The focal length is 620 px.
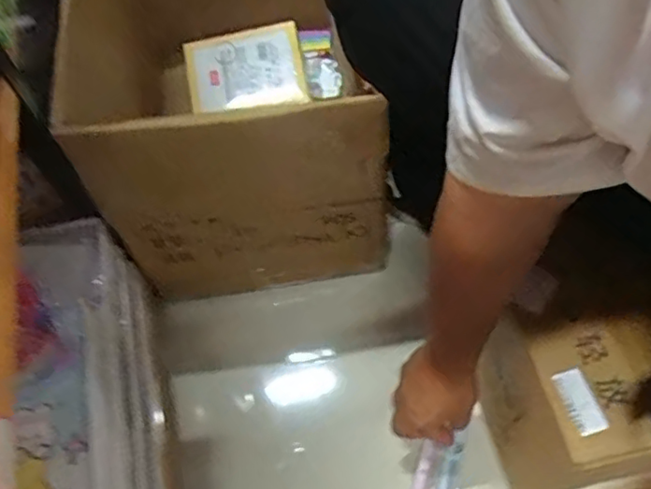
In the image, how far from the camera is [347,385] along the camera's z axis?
2.614 feet

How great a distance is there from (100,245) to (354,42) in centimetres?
34.9

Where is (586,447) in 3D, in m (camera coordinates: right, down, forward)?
(0.218, 0.169, 0.521)

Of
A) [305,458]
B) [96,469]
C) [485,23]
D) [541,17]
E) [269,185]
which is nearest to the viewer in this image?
[541,17]

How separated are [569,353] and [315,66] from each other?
637 mm

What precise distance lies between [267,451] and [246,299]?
0.713 feet

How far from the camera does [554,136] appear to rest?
0.341 meters

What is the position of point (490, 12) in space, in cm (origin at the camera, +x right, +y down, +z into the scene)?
(8.5, -11.9, 31.5)

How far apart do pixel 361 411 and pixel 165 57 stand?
2.054 feet

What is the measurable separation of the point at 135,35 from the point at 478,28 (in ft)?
2.215

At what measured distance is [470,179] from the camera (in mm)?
411

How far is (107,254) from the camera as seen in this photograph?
678mm

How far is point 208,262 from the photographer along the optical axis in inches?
30.48

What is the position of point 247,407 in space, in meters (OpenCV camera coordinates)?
(-0.101, 0.210, 0.799)

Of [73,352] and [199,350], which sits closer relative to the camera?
[73,352]

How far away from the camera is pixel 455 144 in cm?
41.7

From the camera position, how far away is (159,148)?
1.933 feet

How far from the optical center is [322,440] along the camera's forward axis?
77.1cm

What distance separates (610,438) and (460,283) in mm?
185

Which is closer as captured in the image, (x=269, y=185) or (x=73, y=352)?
(x=73, y=352)

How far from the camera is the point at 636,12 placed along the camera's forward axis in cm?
25.2

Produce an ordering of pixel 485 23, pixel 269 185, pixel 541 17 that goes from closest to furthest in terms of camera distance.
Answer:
1. pixel 541 17
2. pixel 485 23
3. pixel 269 185

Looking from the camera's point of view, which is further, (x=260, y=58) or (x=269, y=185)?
(x=260, y=58)
